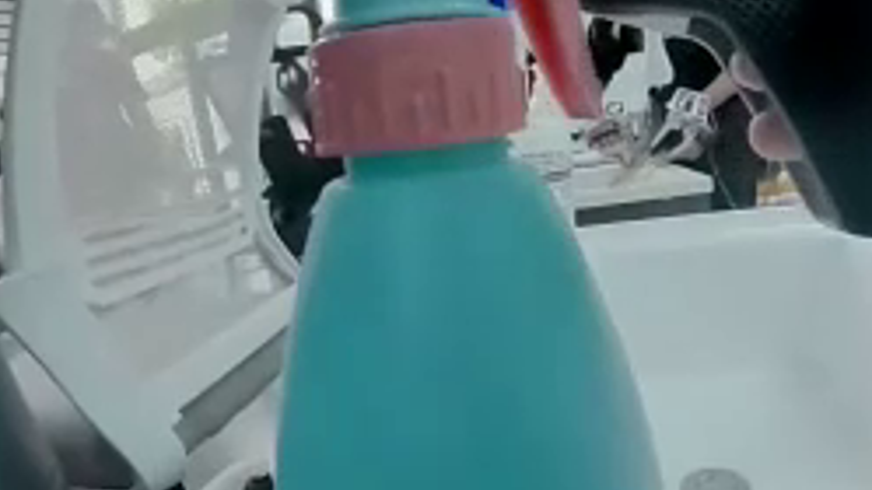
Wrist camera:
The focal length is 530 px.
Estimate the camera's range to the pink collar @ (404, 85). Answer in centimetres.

7.6 centimetres

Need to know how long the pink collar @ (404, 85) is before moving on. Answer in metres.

0.035 metres

